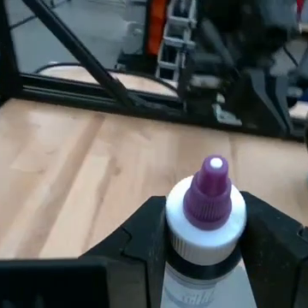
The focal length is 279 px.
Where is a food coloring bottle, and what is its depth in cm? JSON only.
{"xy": [205, 210], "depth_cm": 8.6}
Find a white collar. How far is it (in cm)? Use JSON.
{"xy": [201, 255], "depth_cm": 9.1}
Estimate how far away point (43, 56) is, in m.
2.62
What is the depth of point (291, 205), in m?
0.41
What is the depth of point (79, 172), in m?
0.40
